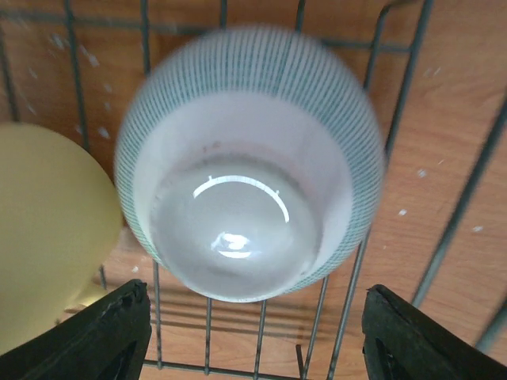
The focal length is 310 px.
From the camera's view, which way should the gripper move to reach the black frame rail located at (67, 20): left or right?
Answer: Left.
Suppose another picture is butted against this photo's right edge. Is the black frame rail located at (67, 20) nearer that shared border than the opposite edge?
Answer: No.
